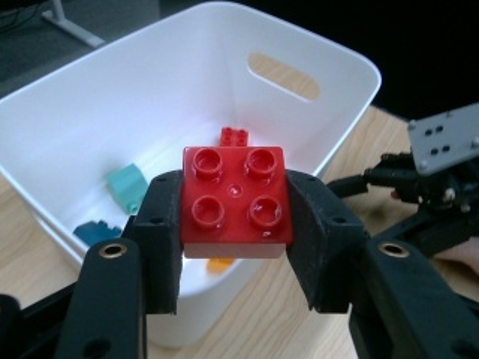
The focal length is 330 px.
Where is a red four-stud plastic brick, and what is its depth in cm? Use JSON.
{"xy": [232, 201], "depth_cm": 9.7}
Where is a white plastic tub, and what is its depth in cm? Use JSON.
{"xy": [32, 96], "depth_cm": 21.9}
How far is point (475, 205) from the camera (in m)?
0.246
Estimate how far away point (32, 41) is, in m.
1.687
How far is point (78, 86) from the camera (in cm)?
24.6
